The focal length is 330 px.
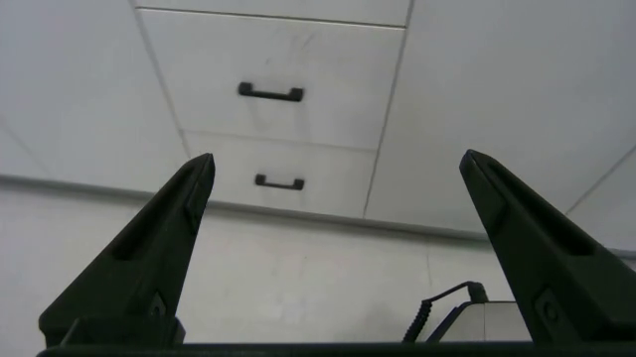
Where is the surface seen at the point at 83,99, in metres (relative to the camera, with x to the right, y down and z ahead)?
(-0.423, -0.154, 0.581)

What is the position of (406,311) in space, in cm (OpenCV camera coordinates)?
(18.6, 27.2, 70.8)

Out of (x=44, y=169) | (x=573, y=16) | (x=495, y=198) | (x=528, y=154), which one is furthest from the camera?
(x=44, y=169)

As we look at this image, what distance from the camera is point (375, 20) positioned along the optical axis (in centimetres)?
41.9

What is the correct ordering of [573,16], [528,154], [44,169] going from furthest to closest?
[44,169] > [528,154] > [573,16]

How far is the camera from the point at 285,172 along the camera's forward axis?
2.132 ft

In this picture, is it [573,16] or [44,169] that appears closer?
[573,16]

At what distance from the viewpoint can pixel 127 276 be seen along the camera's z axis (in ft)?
0.24

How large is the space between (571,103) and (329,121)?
1.169ft

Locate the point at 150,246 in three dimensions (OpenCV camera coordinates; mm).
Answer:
(-42, 15, 81)

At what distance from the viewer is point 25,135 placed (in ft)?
2.21

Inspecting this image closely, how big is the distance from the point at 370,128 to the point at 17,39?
0.57 meters

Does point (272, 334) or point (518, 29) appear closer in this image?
point (518, 29)

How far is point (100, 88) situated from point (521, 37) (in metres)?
0.65

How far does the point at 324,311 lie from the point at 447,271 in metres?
0.31

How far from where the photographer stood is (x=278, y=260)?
30.44 inches

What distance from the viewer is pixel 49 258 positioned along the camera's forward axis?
77.1 cm

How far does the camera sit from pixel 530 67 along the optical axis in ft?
1.45

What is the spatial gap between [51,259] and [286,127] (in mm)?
671

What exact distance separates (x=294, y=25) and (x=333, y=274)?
53.0 cm

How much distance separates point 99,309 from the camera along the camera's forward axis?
6.5cm

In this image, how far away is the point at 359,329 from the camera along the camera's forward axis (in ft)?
2.23
